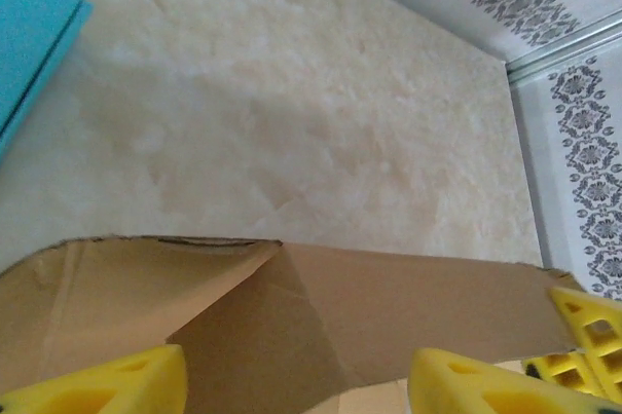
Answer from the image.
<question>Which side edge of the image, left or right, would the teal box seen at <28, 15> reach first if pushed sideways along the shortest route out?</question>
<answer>Left.</answer>
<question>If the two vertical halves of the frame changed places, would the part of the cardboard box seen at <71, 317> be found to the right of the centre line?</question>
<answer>Yes.</answer>
